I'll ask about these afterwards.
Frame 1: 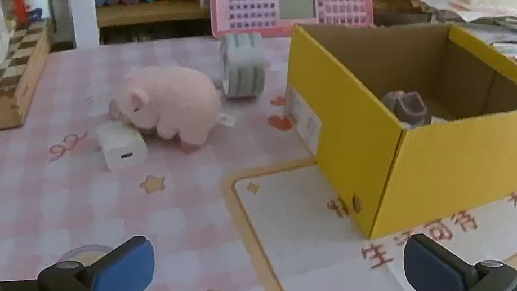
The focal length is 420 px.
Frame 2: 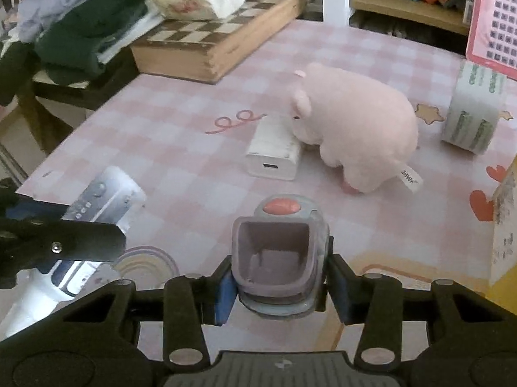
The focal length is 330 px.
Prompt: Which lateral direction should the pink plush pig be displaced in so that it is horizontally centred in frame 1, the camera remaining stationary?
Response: right

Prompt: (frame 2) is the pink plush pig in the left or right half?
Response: right

